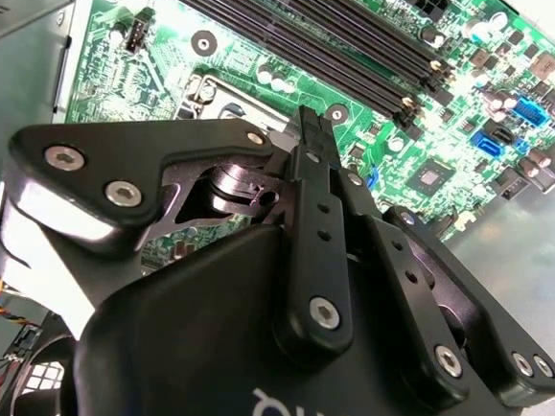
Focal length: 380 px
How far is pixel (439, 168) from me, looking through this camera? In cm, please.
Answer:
22.4 cm
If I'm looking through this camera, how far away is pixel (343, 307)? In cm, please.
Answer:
7.4 cm
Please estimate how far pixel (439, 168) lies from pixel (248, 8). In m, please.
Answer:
0.139 m
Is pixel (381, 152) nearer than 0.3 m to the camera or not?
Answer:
yes
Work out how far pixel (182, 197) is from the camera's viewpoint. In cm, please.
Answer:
10.6 cm
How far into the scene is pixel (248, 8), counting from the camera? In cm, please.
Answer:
16.5 cm
